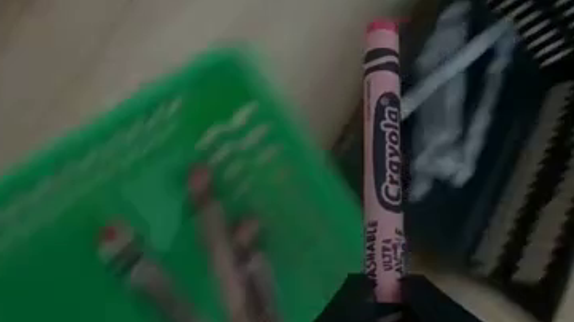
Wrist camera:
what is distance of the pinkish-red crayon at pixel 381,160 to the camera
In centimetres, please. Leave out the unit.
10.1
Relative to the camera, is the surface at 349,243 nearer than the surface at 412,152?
yes
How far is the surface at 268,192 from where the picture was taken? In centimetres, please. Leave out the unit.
17.4
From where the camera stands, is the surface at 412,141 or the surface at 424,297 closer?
surface at 424,297
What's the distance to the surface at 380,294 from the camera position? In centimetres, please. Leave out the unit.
9.3
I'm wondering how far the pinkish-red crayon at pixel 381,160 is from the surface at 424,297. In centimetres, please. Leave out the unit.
2.8
